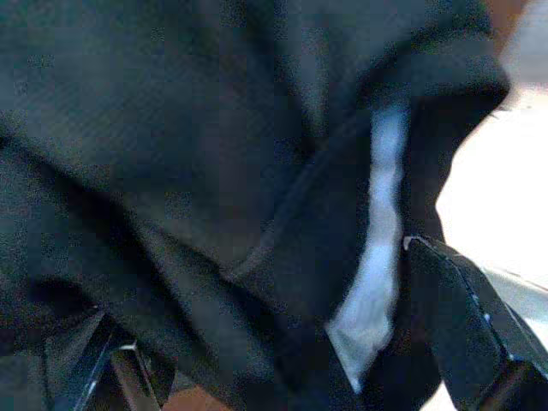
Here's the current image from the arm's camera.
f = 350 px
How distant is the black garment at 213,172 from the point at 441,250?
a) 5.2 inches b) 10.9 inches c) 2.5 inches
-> c)
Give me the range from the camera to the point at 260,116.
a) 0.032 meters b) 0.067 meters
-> b)
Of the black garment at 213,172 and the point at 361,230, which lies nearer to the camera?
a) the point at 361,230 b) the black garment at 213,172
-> b)
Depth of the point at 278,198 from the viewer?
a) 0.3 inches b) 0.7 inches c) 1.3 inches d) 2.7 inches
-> d)
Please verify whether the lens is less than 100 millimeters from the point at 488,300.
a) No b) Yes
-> b)
